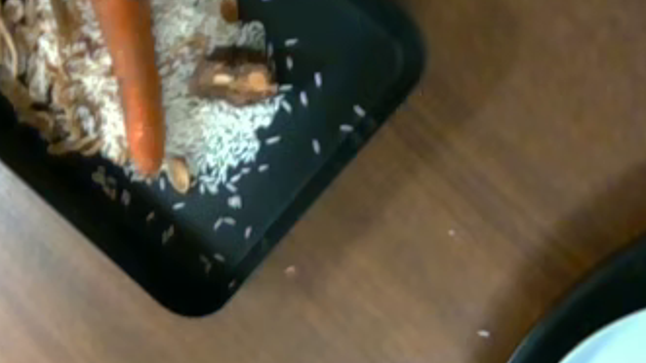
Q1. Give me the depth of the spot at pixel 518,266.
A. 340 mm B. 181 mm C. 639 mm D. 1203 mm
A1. A

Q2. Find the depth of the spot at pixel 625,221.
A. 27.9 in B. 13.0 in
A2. B

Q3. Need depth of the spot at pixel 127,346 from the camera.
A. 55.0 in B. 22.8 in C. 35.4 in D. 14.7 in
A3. D

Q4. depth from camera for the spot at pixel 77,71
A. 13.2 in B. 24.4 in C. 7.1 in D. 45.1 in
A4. A

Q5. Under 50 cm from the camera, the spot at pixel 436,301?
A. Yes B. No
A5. A

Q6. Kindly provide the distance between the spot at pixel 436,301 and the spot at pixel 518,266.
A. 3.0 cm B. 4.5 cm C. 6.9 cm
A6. B

